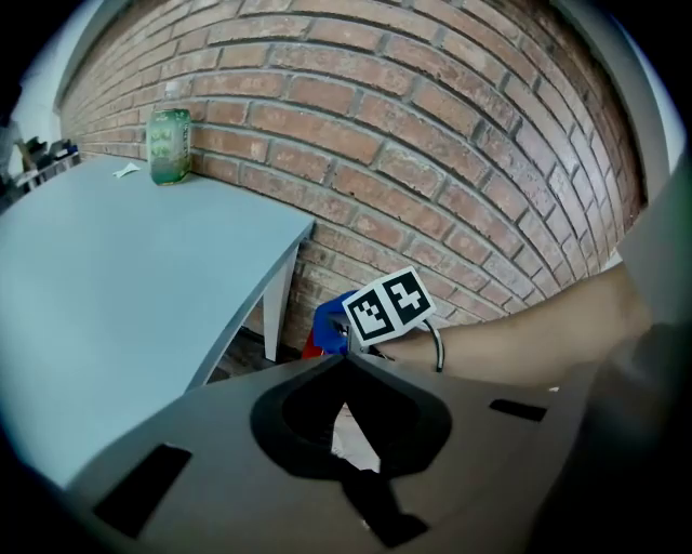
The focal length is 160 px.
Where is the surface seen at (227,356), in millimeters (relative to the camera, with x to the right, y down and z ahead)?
(-593, 402, 661)

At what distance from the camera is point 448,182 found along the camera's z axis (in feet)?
0.748

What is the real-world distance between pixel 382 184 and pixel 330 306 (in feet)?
0.801

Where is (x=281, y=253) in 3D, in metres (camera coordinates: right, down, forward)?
(-0.084, -0.029, 0.202)

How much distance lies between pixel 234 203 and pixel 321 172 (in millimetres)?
164

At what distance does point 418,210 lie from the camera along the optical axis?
269mm

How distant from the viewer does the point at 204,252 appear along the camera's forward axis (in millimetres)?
155

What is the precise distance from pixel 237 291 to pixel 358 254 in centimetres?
25.3

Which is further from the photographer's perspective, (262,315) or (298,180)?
(262,315)

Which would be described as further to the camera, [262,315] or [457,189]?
[262,315]

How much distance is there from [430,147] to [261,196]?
0.321m

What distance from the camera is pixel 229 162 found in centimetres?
25.3

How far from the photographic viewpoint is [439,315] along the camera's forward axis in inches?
16.92

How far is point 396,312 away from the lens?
0.550 feet

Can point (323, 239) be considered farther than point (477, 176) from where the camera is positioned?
Yes

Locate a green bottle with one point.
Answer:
(171,144)

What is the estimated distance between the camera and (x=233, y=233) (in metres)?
0.193

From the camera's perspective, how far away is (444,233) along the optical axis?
0.285 meters
